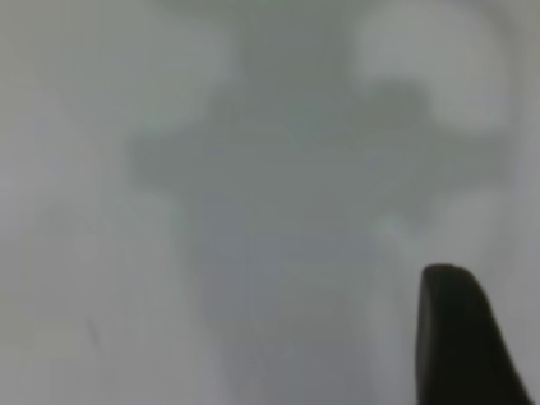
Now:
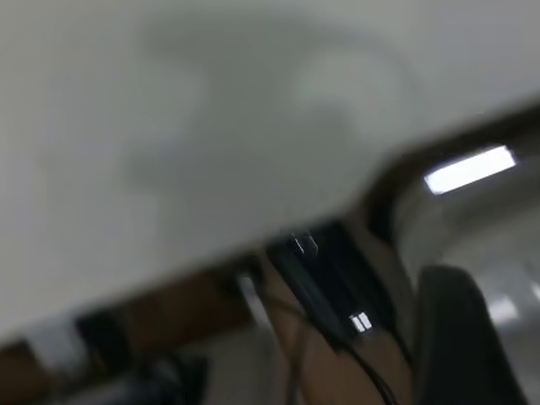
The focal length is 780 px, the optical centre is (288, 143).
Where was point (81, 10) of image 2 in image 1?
[309, 388]
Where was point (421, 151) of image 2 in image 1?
out of view
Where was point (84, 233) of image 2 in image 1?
out of view
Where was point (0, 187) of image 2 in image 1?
out of view
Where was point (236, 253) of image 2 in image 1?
out of view
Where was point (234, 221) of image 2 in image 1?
out of view
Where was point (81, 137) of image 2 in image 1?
out of view
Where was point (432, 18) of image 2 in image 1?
out of view
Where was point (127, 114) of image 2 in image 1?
out of view
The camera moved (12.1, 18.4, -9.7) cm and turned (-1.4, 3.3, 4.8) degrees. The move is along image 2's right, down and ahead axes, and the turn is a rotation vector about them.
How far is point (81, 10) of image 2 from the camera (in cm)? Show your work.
Match in image 1: (309, 388)
Lens distortion: small
Without the rotation = (309, 388) rotated by (1.4, -3.3, -4.8) degrees = (284, 366)
Parallax in y = 366 - 10 = 356 px
Pixels from centre = 366 - 143 = 223 px
Depth = (focal length · move down - pixels from centre · move ahead) / parallax = (780 · 18.4 - 223 · (-9.7)) / 356 = (14352 - (-2163.1)) / 356 = 16515.1 / 356 = 46.4 cm
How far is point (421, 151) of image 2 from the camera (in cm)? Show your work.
Match in image 1: out of view, so can't triangulate
Estimated depth ≈ 48.1 cm
